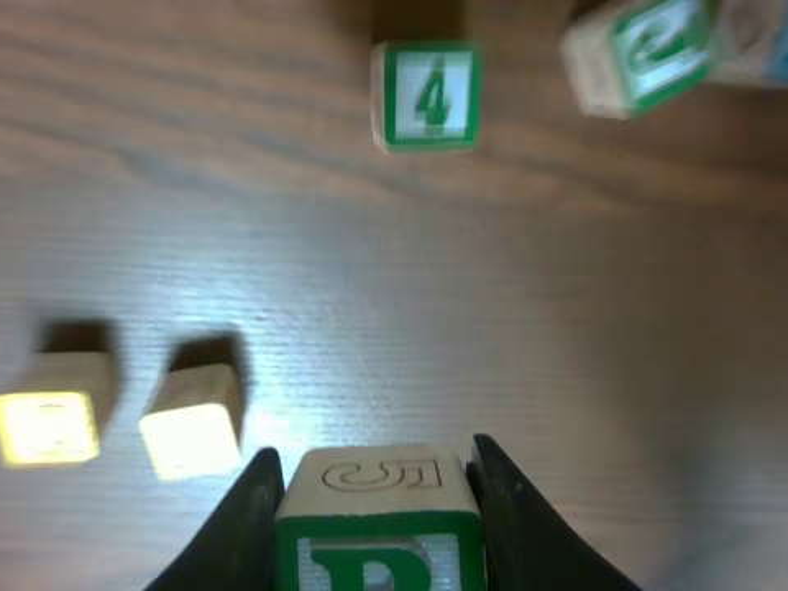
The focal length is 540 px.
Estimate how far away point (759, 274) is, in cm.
23.6
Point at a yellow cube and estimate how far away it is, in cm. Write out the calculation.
Position in the image: (191, 421)
Edges: (182, 370), (200, 475)
Apparent size = √((200 - 182)² + (475 - 370)²) = 107 px
Real size ≈ 4.2 cm
Depth = focal length · real size / apparent size = 540 · 4.2 / 107 = 21.2 cm
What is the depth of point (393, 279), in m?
0.218
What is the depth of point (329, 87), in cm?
18.8
